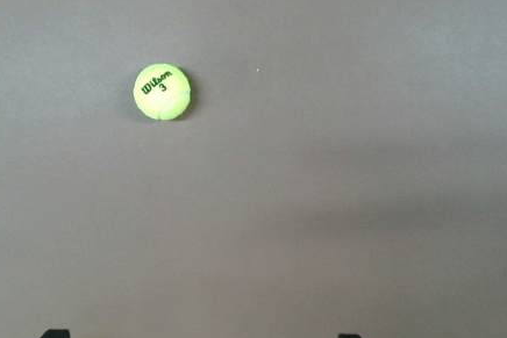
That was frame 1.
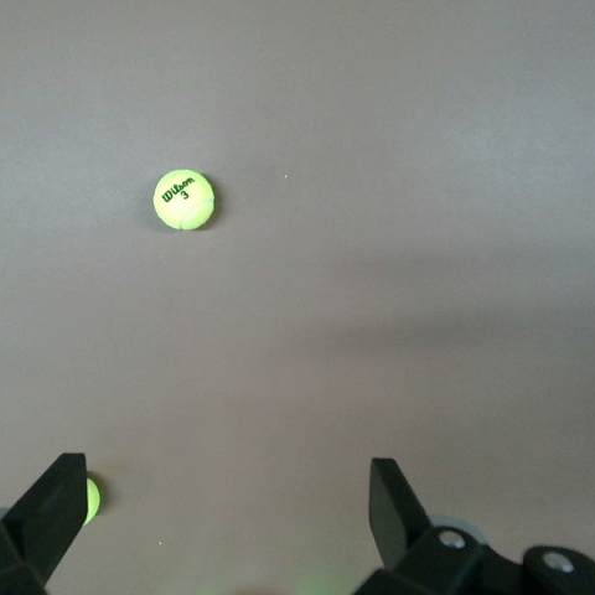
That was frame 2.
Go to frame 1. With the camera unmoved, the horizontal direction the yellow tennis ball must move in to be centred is right.
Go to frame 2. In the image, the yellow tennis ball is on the left.
